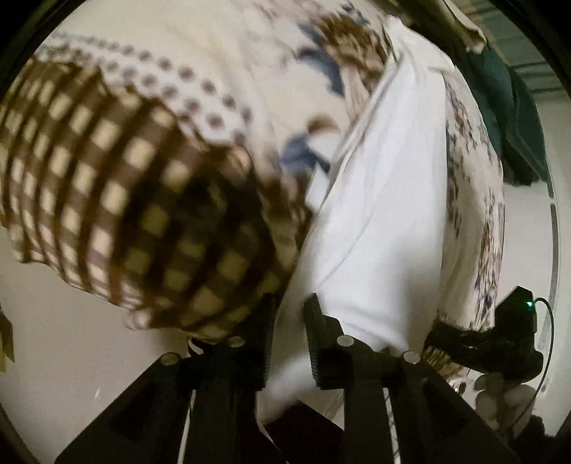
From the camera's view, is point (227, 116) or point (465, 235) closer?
point (227, 116)

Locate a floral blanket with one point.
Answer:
[228, 46]

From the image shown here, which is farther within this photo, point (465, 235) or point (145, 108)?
point (465, 235)

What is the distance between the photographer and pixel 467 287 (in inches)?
12.79

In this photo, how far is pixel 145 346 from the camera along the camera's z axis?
0.526 meters

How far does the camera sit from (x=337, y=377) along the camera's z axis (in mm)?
72

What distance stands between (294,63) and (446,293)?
36.4 centimetres

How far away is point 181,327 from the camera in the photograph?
0.148 meters

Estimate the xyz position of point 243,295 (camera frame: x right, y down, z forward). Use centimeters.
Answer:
(-2.8, 3.4, 14.3)

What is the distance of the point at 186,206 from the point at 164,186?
0.018 metres

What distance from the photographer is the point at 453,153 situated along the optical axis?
0.289 metres

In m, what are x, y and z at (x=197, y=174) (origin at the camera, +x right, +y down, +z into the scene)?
(-0.052, -0.041, 0.116)

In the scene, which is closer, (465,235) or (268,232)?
(268,232)

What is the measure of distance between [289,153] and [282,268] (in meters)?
0.078

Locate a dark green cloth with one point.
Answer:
(510, 118)

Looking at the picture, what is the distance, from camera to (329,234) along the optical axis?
14.2 cm

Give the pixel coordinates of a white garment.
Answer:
(385,214)

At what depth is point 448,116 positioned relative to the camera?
0.295 m

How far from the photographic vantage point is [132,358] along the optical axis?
1.654ft

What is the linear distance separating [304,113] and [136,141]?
0.118 metres
